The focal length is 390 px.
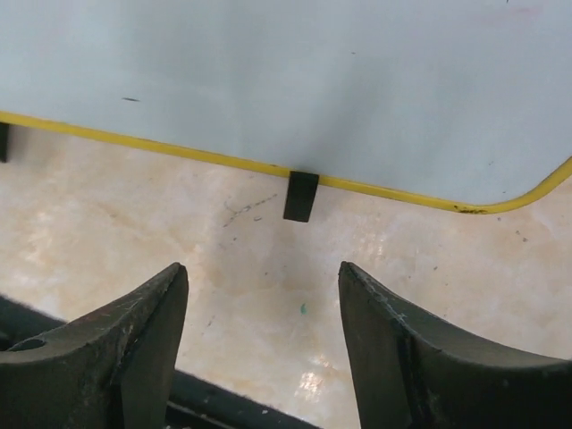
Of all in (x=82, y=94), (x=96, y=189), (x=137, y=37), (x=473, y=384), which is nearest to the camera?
(x=473, y=384)

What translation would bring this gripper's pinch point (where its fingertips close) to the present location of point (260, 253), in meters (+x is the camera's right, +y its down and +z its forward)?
(-0.005, -0.001, 0.057)

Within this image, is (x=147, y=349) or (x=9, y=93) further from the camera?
(x=9, y=93)

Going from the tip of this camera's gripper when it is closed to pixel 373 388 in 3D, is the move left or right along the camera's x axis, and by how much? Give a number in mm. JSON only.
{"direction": "right", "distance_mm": 32}

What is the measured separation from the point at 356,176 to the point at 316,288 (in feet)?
0.23

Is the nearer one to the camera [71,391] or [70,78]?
[71,391]

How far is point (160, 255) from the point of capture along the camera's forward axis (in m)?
0.20

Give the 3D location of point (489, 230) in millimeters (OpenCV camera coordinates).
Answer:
(109, 8, 210)

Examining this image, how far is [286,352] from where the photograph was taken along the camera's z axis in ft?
0.69

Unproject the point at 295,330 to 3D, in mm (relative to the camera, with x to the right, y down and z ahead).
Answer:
(5, 62, 208)

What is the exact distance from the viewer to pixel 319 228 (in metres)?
0.21

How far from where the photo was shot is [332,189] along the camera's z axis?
0.674 ft

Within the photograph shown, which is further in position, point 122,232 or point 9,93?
point 122,232

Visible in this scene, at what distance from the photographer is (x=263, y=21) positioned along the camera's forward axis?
0.12 meters

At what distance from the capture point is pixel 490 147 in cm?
14.6

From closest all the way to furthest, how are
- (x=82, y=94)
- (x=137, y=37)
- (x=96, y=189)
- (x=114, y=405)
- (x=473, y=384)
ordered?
(x=473, y=384) < (x=114, y=405) < (x=137, y=37) < (x=82, y=94) < (x=96, y=189)

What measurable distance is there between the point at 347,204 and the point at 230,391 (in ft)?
0.39

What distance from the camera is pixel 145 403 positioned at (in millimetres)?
96

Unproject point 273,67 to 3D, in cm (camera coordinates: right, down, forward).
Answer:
(-0.4, -5.0, 13.1)

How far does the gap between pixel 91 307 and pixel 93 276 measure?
1.7cm

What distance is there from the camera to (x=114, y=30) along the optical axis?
12.7cm

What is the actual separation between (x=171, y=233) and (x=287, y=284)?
6.7 centimetres

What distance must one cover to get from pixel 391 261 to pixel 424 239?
0.02 metres

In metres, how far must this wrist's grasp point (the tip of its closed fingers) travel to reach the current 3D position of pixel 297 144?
0.05

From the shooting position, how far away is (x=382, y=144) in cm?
15.2

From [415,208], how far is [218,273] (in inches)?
4.35

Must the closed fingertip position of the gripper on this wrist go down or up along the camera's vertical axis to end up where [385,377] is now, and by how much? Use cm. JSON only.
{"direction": "down", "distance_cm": 1.7}
